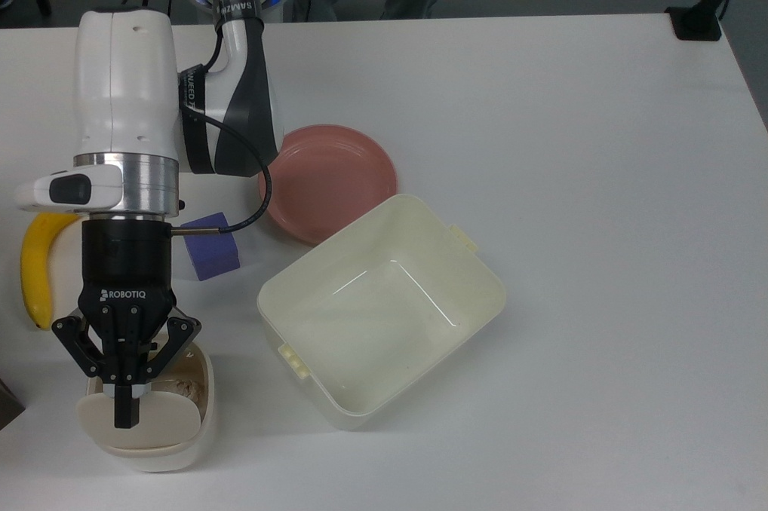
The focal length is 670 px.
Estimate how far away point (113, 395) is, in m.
0.57
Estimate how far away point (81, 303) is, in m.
0.58
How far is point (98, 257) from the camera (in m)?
0.55
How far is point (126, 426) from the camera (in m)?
0.57
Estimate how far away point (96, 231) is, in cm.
55.0
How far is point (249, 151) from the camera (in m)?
0.63
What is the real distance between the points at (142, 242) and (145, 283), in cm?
3.7
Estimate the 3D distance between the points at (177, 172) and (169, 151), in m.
0.02
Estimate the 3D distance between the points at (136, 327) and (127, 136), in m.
0.16
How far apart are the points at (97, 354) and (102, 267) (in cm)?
9.1
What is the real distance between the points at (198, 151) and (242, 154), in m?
0.04
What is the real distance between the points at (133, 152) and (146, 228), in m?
0.06
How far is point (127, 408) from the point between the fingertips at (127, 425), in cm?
2.0
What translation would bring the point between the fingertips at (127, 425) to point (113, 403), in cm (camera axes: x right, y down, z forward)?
-1.0, -2.0, -0.5
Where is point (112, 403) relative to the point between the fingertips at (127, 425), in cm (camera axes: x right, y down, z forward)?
-1.1, -2.0, -0.5
